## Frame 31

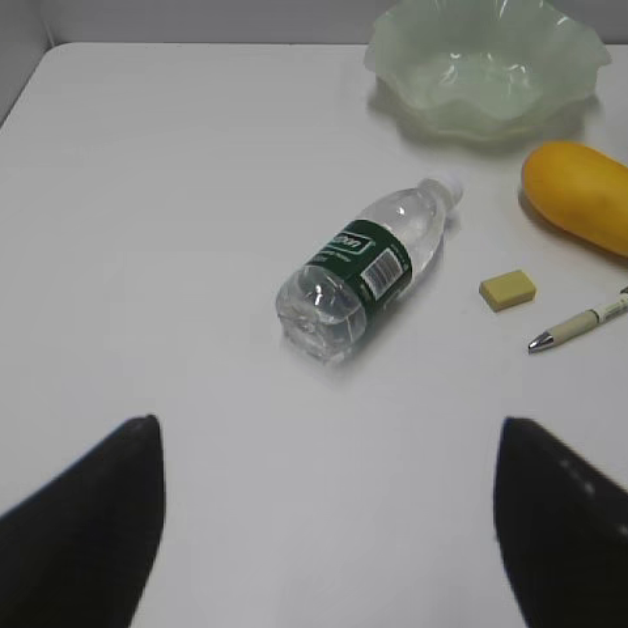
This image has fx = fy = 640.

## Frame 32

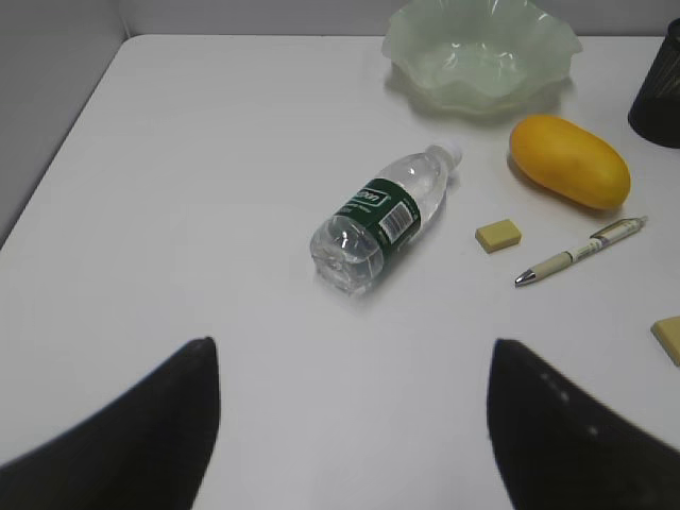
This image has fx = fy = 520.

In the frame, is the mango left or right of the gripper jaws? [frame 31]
right
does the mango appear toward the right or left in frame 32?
right
